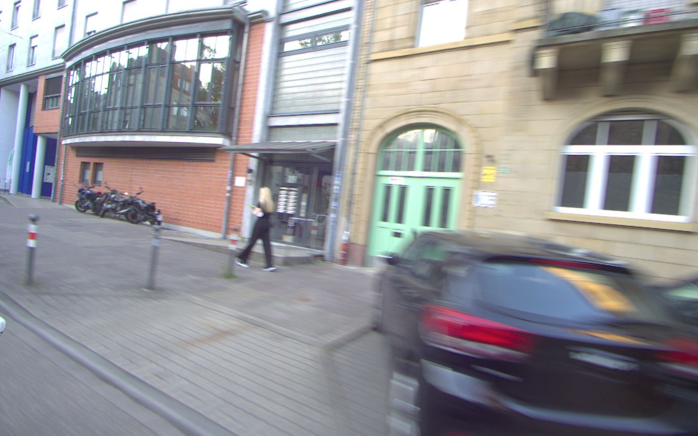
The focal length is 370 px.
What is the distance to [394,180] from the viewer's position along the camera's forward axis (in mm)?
9588

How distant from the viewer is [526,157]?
739cm

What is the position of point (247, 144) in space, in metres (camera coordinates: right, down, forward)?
(-3.22, -2.21, 11.60)

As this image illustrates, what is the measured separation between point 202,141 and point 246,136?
1.66 m

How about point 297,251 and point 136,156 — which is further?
point 136,156

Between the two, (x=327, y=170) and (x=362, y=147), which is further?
(x=327, y=170)

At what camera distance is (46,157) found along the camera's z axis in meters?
21.6

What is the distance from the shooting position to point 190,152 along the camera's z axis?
1381 centimetres

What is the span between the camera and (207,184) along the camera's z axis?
13.1 m

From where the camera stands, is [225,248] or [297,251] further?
[297,251]

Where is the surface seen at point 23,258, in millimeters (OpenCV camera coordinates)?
(-5878, 711, 6594)

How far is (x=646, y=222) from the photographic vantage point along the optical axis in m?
6.29

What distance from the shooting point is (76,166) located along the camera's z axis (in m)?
18.5

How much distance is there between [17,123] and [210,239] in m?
21.1

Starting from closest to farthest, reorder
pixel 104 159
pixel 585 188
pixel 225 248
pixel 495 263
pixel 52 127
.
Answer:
pixel 495 263, pixel 585 188, pixel 225 248, pixel 104 159, pixel 52 127

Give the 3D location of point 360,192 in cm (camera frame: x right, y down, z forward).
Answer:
(31, -66, 975)

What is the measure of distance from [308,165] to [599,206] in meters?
7.47

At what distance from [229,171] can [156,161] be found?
440 centimetres

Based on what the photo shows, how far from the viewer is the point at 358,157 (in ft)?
32.4

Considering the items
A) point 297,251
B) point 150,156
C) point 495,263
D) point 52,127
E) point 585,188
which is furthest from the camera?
point 52,127

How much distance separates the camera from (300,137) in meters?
11.5

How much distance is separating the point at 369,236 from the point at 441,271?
7.26m

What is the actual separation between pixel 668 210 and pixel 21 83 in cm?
3227
